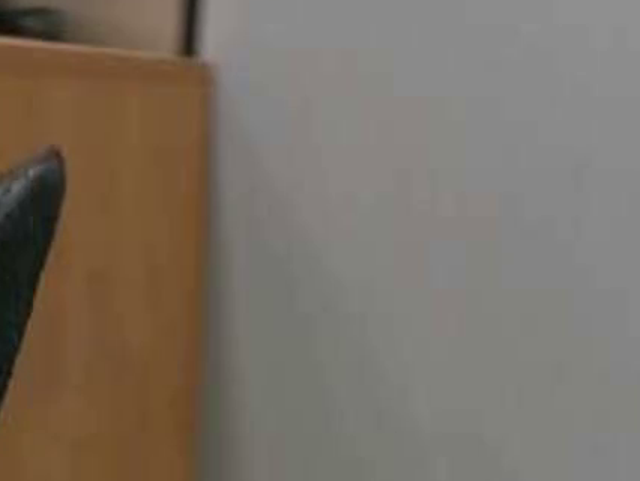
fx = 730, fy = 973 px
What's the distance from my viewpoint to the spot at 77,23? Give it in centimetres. 67.9 centimetres
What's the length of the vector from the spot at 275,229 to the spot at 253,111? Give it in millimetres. 80 millimetres
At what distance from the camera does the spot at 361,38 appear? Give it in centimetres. 59.3 centimetres
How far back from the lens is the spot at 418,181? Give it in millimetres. 596 millimetres
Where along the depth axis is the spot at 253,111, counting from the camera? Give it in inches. 25.1 inches
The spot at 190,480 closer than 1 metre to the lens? yes
